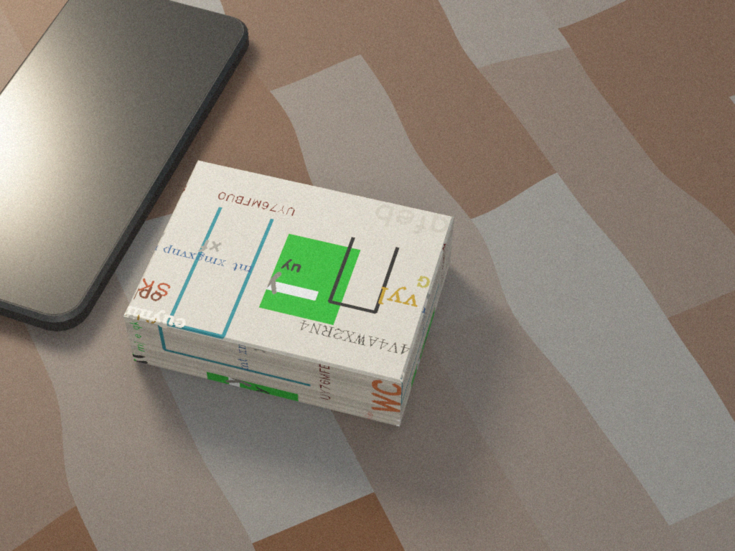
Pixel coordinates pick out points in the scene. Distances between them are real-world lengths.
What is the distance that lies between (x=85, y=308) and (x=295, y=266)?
7.1 cm

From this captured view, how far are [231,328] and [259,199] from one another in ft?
0.168

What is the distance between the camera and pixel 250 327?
16.29 inches

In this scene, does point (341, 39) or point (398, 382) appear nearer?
point (398, 382)

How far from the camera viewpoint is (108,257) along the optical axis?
0.452m

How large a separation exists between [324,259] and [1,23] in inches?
7.40

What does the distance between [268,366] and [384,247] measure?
0.175 ft

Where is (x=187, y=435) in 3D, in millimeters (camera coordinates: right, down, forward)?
(-55, 49, 421)

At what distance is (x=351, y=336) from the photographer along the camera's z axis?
41.2 cm

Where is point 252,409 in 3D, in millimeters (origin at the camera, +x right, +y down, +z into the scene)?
(-36, 42, 427)

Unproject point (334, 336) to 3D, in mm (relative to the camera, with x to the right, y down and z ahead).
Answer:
(-10, 18, 412)

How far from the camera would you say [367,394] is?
41.3 centimetres

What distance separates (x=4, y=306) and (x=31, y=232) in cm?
3.0

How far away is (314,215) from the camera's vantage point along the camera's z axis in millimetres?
440

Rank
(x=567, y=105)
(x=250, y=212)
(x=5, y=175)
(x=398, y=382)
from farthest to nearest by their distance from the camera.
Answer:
(x=567, y=105)
(x=5, y=175)
(x=250, y=212)
(x=398, y=382)

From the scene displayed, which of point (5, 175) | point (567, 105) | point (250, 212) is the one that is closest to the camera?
point (250, 212)

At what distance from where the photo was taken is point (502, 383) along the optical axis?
0.433 metres

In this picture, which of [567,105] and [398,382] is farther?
[567,105]

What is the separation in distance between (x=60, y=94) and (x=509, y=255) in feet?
0.568

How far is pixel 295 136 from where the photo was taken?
1.627 ft

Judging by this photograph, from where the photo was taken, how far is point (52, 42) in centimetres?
51.3

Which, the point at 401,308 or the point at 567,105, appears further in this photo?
the point at 567,105

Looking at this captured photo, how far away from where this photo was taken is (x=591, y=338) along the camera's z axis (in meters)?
0.444
